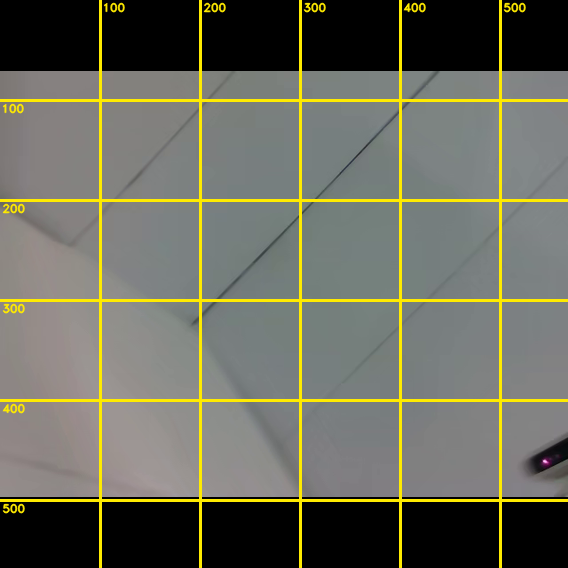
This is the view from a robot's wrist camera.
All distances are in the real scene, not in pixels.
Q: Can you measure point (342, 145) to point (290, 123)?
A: Around 155 mm, point to point.
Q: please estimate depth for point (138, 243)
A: 1082 mm from the camera.
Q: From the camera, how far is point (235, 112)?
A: Around 1019 mm.
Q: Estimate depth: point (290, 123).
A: About 1100 mm.
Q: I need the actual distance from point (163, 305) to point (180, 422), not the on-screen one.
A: I get 467 mm.
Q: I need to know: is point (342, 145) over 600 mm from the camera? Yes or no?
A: yes
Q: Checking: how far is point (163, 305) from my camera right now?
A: I'd estimate 1211 mm.
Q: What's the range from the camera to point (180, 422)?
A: About 786 mm from the camera.
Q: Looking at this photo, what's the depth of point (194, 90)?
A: 954 mm or so.
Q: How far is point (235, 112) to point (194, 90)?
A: The distance is about 94 mm.
